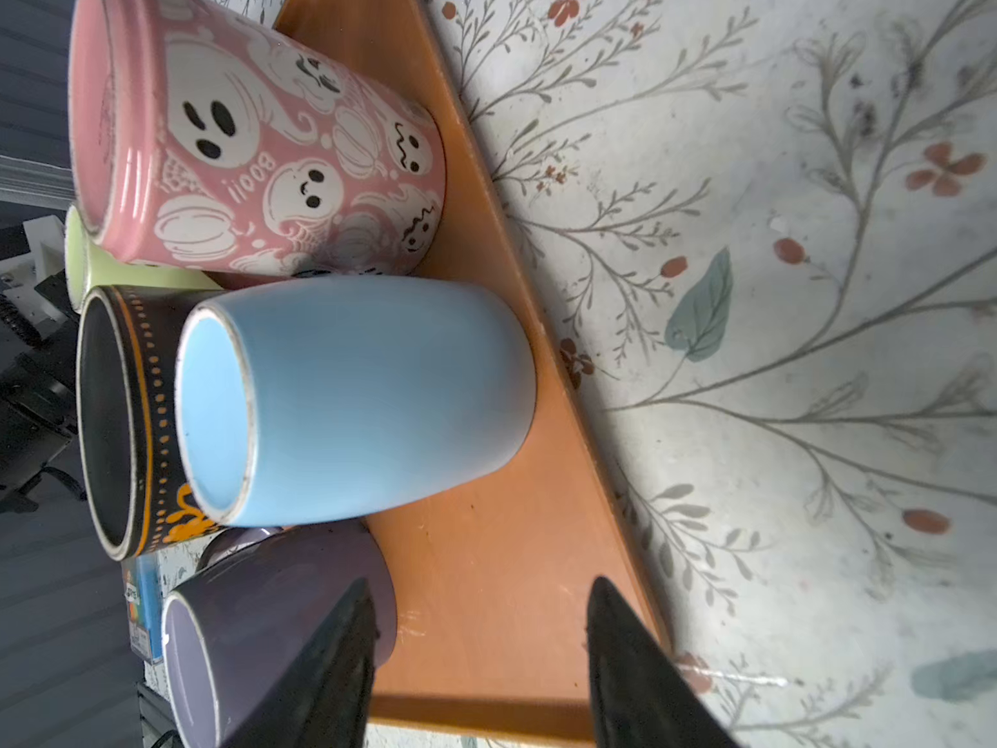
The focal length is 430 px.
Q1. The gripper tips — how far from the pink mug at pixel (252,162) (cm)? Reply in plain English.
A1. The distance separating the pink mug at pixel (252,162) from the fingertips is 13.5 centimeters.

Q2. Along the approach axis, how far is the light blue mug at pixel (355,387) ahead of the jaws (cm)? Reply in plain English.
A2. Moving straight along its axis, the tool tip reaches the level of the light blue mug at pixel (355,387) after 4.0 centimeters.

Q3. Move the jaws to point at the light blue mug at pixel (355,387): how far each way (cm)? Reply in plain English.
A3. For a straight-on approach to the light blue mug at pixel (355,387), shift the end effector 3.3 centimeters left and 2.6 centimeters up.

